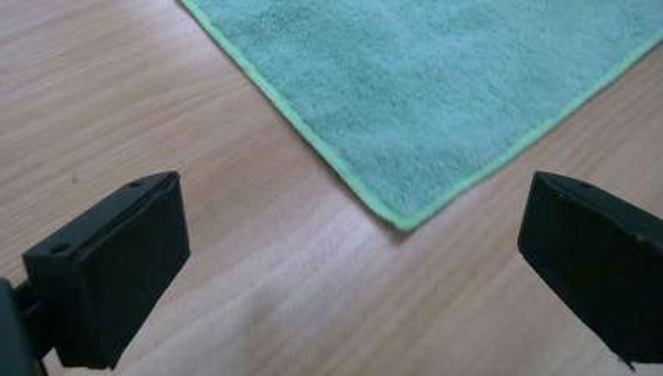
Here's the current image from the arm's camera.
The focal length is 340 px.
### How far back from the lens is pixel [429, 314]?
Options: 2.9 inches | 5.4 inches
5.4 inches

### How far does pixel [315, 196] lie from the point of view of this shot?
Options: 9.9 inches | 6.3 inches | 15.4 inches
6.3 inches

### how far pixel [458, 285] from pixel [315, 196]
Options: 4.1 inches | 2.0 inches | 2.9 inches
2.9 inches

### dist pixel [429, 314] to pixel [643, 71]?
Options: 5.4 inches | 7.7 inches | 2.6 inches | 3.7 inches
7.7 inches

### Estimate the distance between the camera and pixel [382, 130].
Options: 13.6 inches | 7.0 inches | 26.5 inches
7.0 inches

